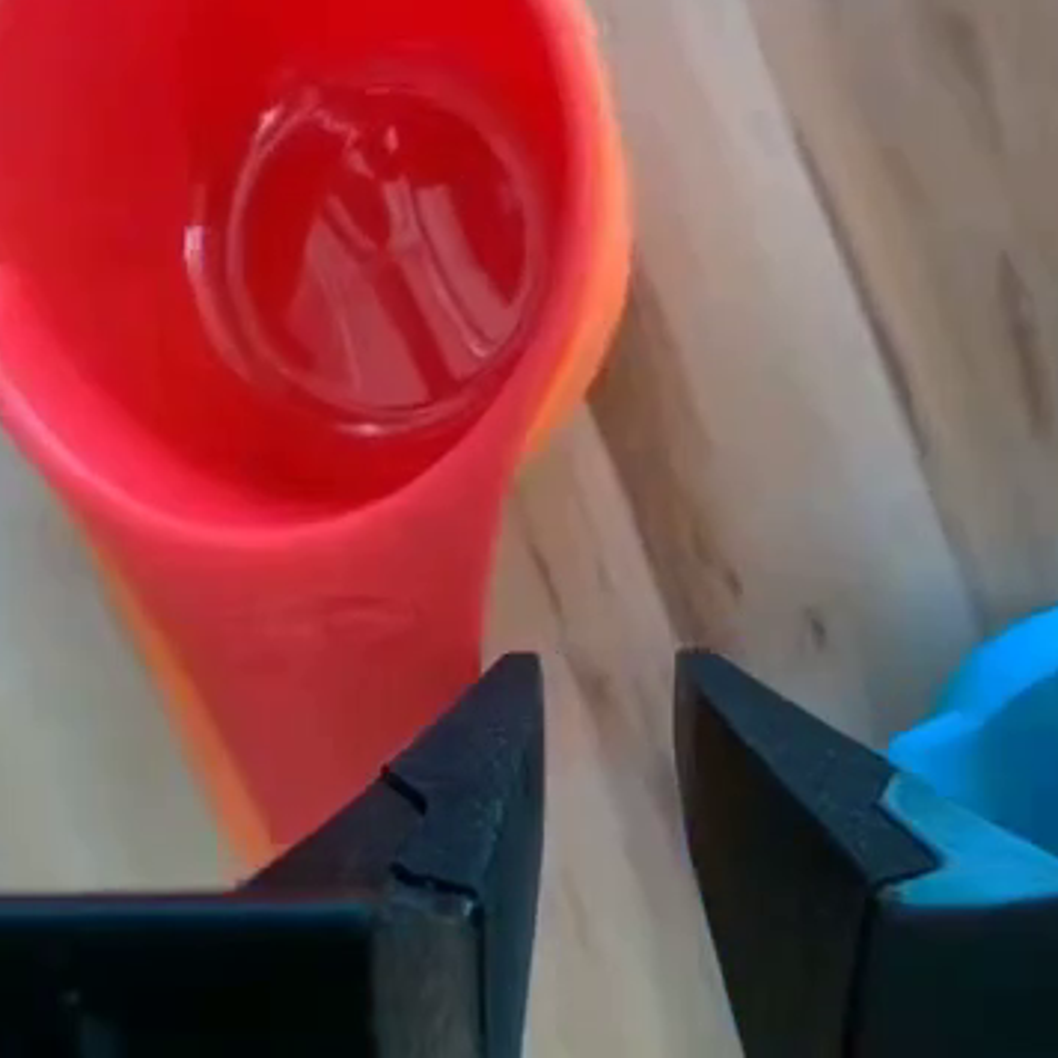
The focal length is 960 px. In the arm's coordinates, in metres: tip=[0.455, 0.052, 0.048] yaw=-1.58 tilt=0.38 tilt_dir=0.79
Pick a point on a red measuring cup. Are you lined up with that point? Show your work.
Red measuring cup: at (265, 242)
Spot straight below the gripper: (681, 613)
Gap right in the image ≈ -0.067 m
Gap up in the image ≈ 0.059 m
Image right, in the arm's axes = (cos(yaw), sin(yaw)) = (cos(-1.58), sin(-1.58)) = (-0.009, -1.000)
Image up, in the arm's axes = (-sin(yaw), cos(yaw)) = (1.000, -0.009)
Move = gap right · image right + gap up · image up = -0.067 · (-0.009, -1.000) + 0.059 · (1.000, -0.009) = (0.060, 0.066) m
Goal = tip + move = (0.455, 0.052) + (0.060, 0.066) = (0.515, 0.118) m
Distance to move = √(0.060² + 0.066²) = 0.089 m
Lined up (within 0.02 m)? 0.089 ≥ 0.02, so no
